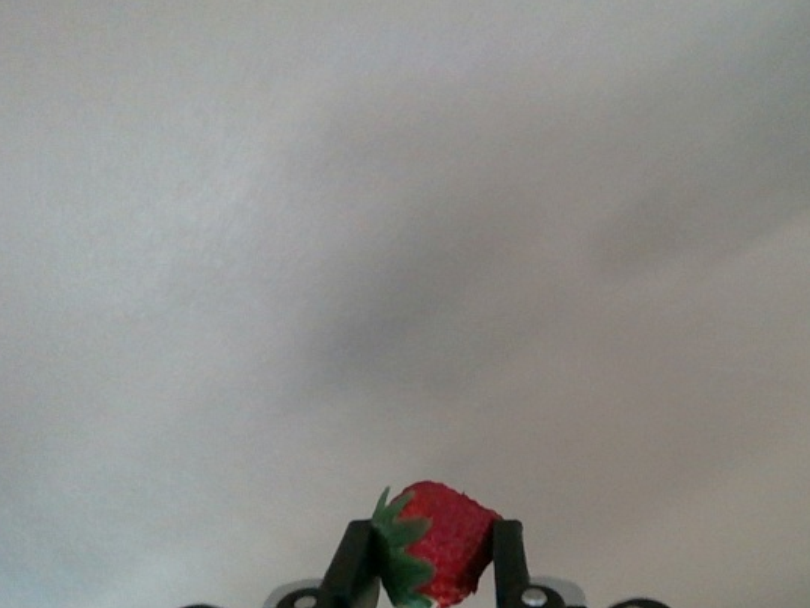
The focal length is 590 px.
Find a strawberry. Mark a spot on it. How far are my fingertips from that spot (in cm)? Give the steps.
Where the fingertips would meet: pixel (434, 549), depth ~ 16.4 cm
Strawberry: pixel (433, 531), depth ~ 13.9 cm
Forward = object depth - fingertip depth = 13.9 - 16.4 = -2.5 cm
Right of the fingertips ~ 0.1 cm
Down from the fingertips ~ -1.3 cm
Total distance = sqrt(forward**2 + right**2 + down**2) = sqrt((-2.5)**2 + 0.1**2 + (-1.3)**2) = 2.8 cm
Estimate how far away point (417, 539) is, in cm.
13.8
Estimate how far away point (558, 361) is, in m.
0.287
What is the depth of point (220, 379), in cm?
31.1
